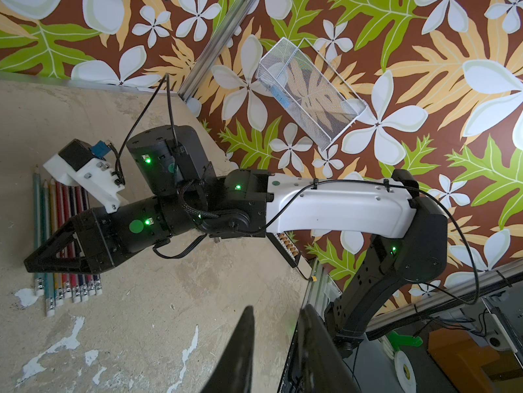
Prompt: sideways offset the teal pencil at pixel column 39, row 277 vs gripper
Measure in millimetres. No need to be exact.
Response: left by 294 millimeters

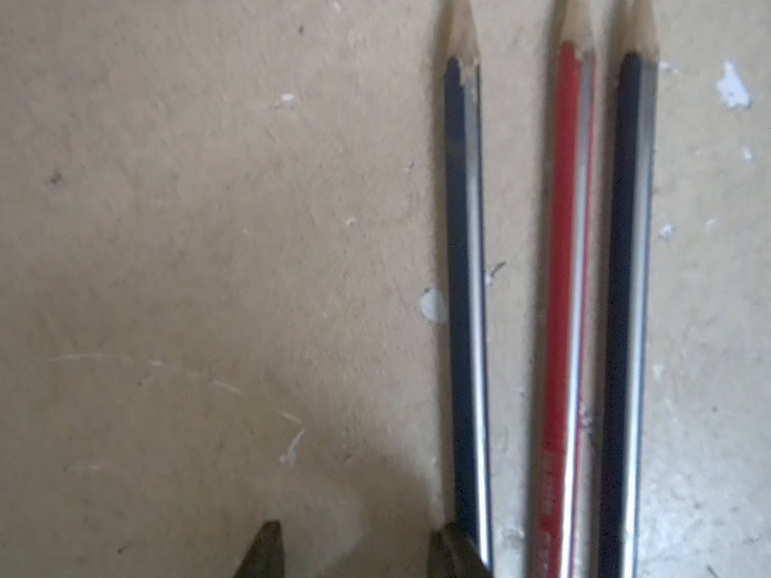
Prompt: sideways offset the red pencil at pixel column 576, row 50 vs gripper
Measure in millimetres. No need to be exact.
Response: right by 41 millimeters

